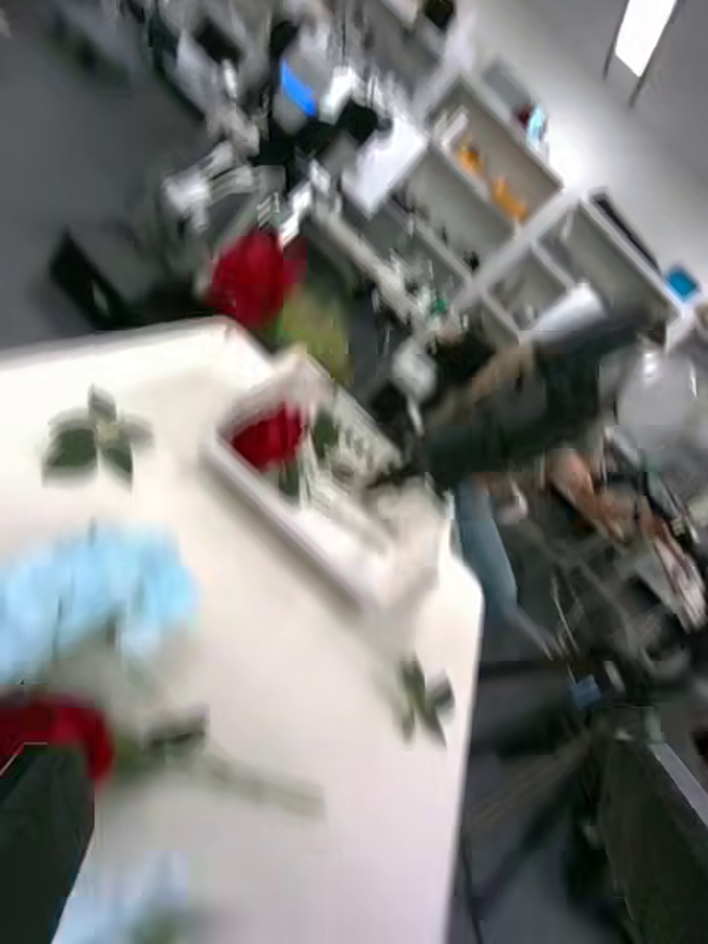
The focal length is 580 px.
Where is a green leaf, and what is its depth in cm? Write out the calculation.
Location: (80, 447)
Endpoints: (47, 451), (96, 448)
Size in pixels = √((96 − 47)² + (451 − 448)²) = 49 px
Physical size ≈ 5.2 cm
Depth = focal length × physical size / size in pixels = 580 × 5.2 / 49 = 61.6 cm
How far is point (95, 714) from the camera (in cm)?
38.5
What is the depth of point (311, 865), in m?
0.493
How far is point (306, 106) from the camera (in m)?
1.904
